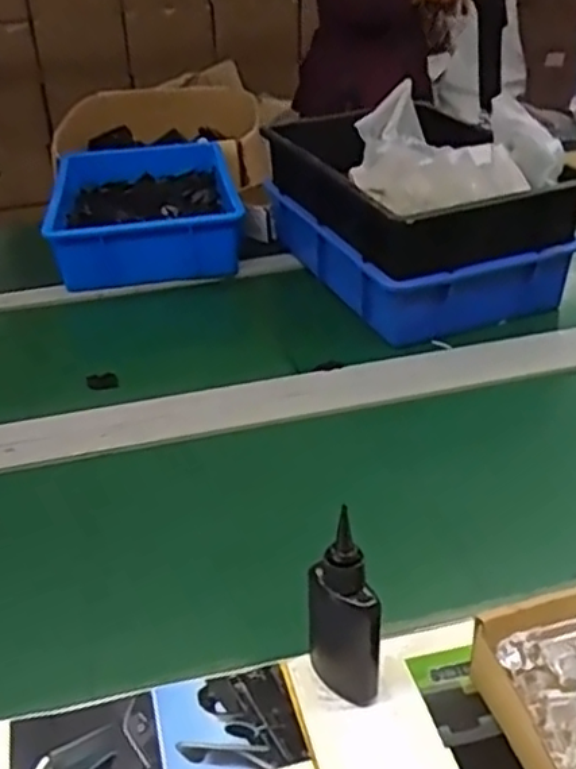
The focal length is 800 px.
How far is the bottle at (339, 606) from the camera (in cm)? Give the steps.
Edge pixels: (342, 505), (347, 701)
Real size ≈ 12.4 cm
Apparent size = sqrt((347 - 342)^2 + (701 - 505)^2) = 196 px
Depth = focal length * real size / apparent size = 800 * 12.4 / 196 = 50.6 cm
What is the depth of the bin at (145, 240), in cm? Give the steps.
Edge pixels: (43, 217), (243, 216)
Real size ≈ 31.7 cm
Apparent size = sqrt((243 - 43)^2 + (217 - 216)^2) = 200 px
Depth = focal length * real size / apparent size = 800 * 31.7 / 200 = 126.8 cm
